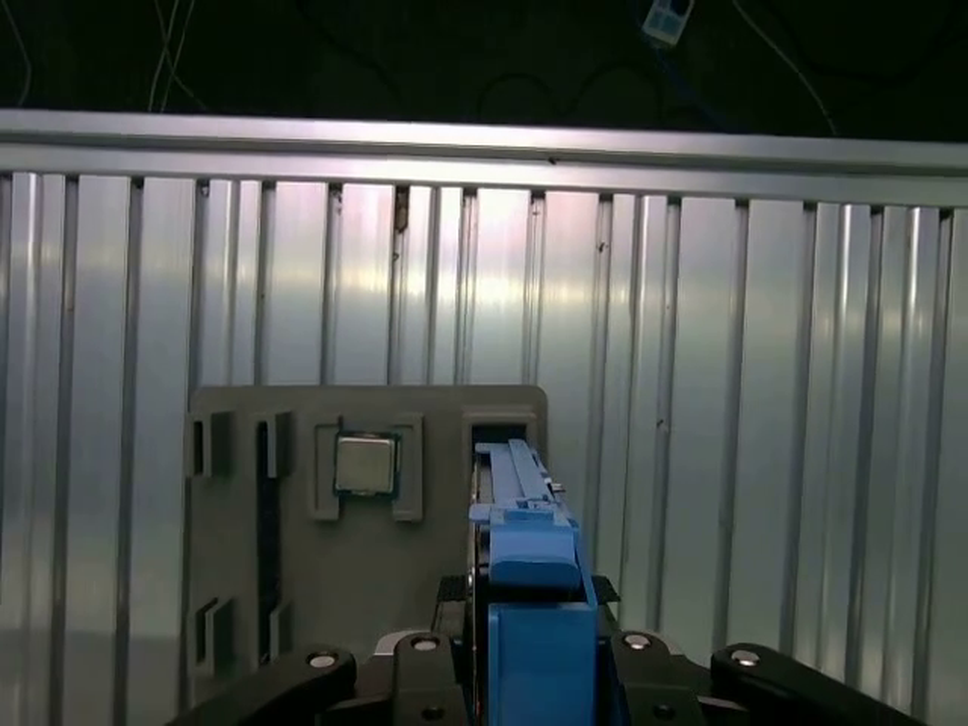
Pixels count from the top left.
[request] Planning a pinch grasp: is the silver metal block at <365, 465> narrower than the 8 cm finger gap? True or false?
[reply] true
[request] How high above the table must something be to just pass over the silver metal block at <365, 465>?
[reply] 2.1 cm
